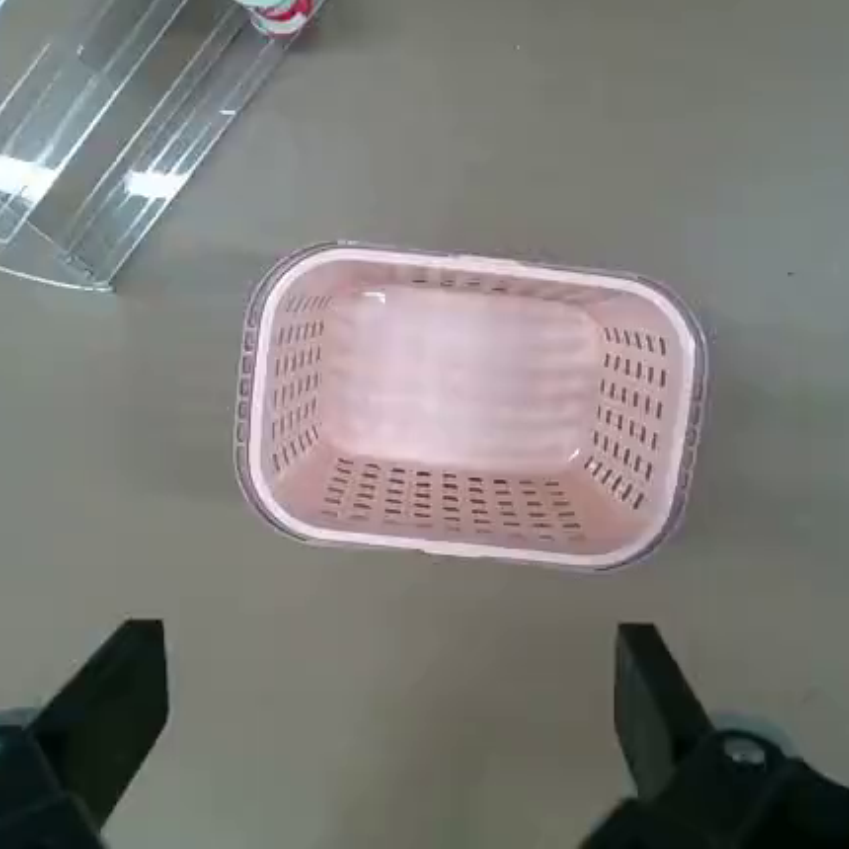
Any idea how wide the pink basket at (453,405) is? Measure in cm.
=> 19.8
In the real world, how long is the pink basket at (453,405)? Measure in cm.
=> 29.6
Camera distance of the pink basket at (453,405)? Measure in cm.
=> 66.7
